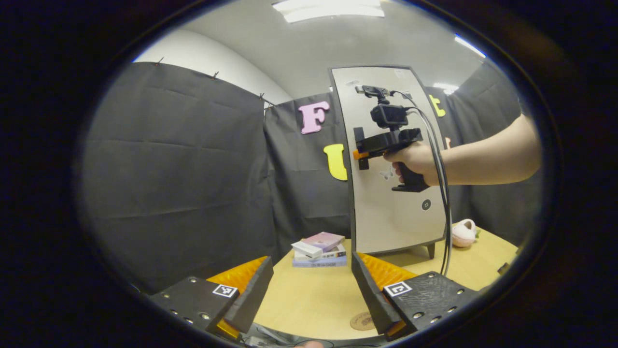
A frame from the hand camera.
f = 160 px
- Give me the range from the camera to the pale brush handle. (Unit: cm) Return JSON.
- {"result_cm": null}
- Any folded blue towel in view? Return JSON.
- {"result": false}
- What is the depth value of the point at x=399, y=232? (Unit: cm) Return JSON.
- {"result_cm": 48.1}
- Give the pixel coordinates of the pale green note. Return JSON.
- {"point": null}
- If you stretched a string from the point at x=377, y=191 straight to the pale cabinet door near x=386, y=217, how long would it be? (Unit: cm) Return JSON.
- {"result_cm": 12.0}
